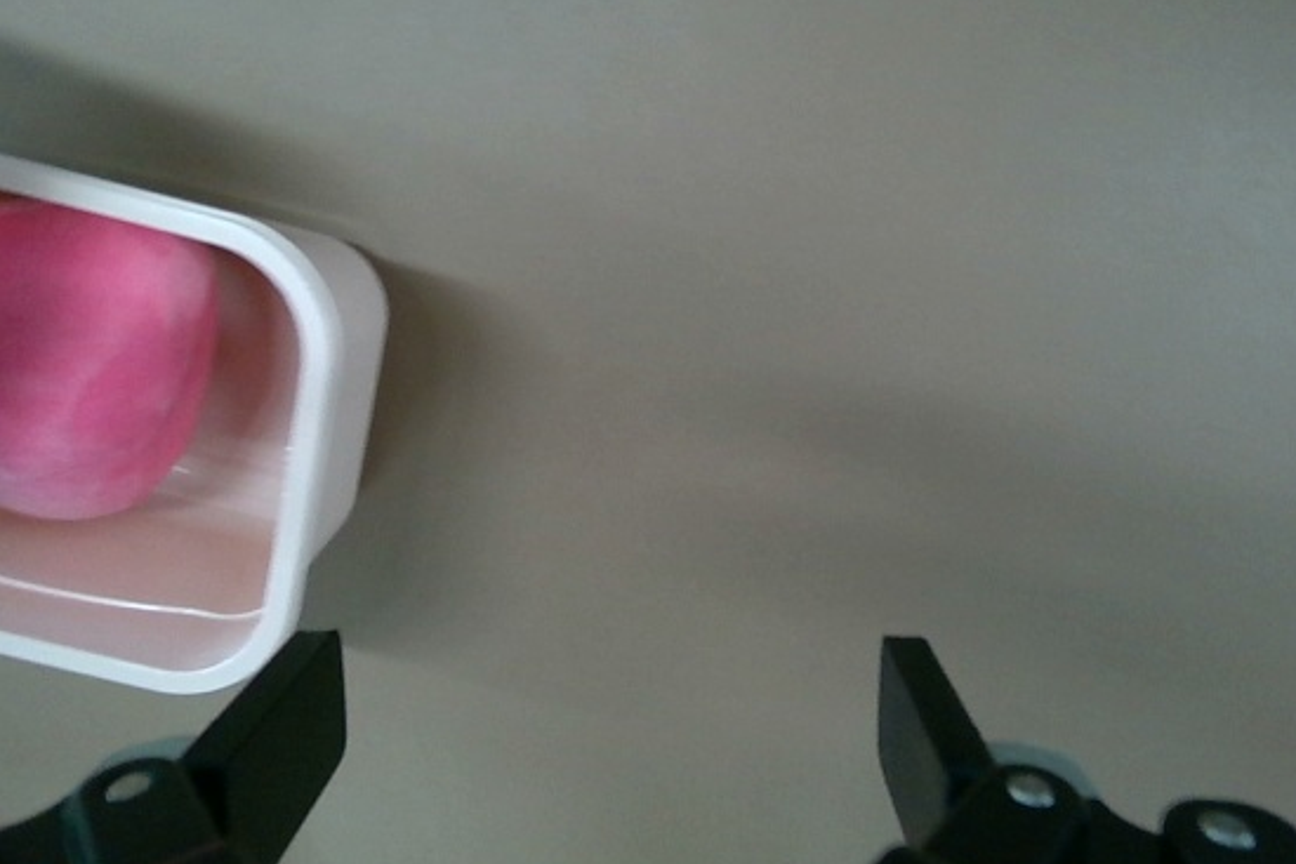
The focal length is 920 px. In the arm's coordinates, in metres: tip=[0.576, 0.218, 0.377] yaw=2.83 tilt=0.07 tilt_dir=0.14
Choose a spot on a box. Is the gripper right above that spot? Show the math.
Box: at (170, 594)
Where the gripper would land: (699, 334)
Error right in the picture ≈ -0.291 m
Error up in the picture ≈ -0.134 m
Picture right, in the arm's axes = (cos(yaw), sin(yaw)) = (cos(2.83), sin(2.83)) = (-0.952, 0.307)
Picture up, in the arm's axes = (-sin(yaw), cos(yaw)) = (-0.307, -0.952)
Move = error right * picture right + error up * picture up = -0.291 * (-0.952, 0.307) + (-0.134) * (-0.307, -0.952) = (0.318, 0.038) m
Goal = tip + move = (0.576, 0.218) + (0.318, 0.038) = (0.894, 0.256) m
Distance to move = sqrt(0.318^2 + 0.038^2) = 0.320 m
Lined up (within 0.02 m)? 0.320 >= 0.02, so no
